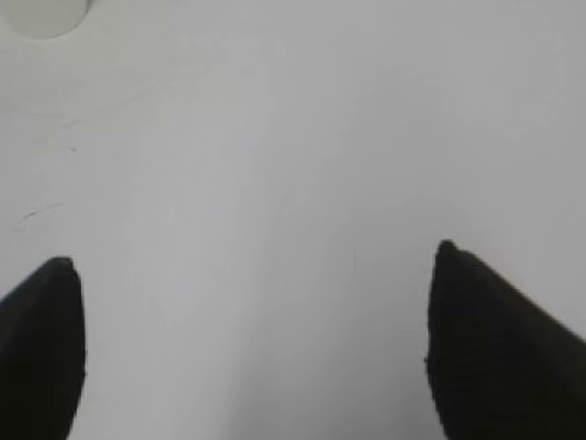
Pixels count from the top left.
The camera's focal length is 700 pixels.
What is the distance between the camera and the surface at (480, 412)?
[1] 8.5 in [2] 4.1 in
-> 2
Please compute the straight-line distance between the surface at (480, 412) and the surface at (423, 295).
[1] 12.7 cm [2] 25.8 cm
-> 2
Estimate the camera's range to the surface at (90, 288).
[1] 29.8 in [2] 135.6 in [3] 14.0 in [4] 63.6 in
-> 3
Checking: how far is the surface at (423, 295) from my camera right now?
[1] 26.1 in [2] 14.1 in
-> 2
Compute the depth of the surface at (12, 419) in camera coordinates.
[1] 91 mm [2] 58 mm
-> 1
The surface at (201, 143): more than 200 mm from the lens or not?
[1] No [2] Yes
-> 2
